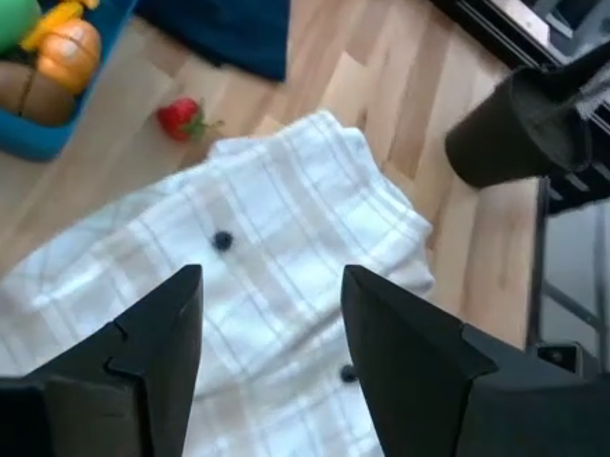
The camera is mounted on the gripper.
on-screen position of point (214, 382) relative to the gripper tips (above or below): below
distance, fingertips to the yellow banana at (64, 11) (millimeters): 338
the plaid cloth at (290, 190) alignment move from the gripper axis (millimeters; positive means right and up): (32, -60)
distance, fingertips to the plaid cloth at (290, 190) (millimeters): 280
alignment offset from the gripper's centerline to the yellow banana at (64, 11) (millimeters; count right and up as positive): (-150, 82)
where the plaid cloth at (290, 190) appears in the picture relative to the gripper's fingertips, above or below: above
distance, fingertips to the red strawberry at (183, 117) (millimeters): 268
